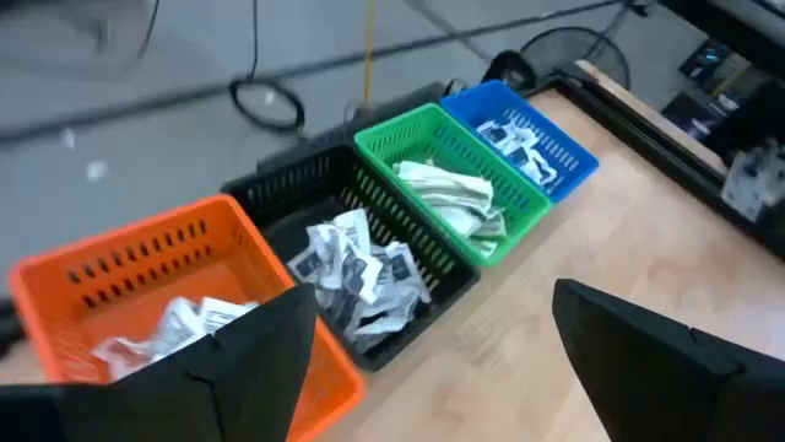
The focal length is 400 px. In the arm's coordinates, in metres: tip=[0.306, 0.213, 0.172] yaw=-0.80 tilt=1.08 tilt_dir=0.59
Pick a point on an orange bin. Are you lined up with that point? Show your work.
Orange bin: at (123, 265)
Spot straight below the gripper: (340, 409)
Error right in the picture ≈ -0.128 m
Error up in the picture ≈ 0.072 m
Picture right, in the arm's axes = (cos(yaw), sin(yaw)) = (cos(-0.80), sin(-0.80)) = (0.697, -0.717)
Picture up, in the arm's axes = (-sin(yaw), cos(yaw)) = (0.717, 0.697)
Move = error right × picture right + error up × picture up = -0.128 × (0.697, -0.717) + 0.072 × (0.717, 0.697) = (-0.038, 0.142) m
Target = tip + move = (0.306, 0.213) + (-0.038, 0.142) = (0.268, 0.355) m
Distance to move = √((-0.038)² + 0.142²) = 0.147 m
Lined up (within 0.02 m)? 0.147 ≥ 0.02, so no
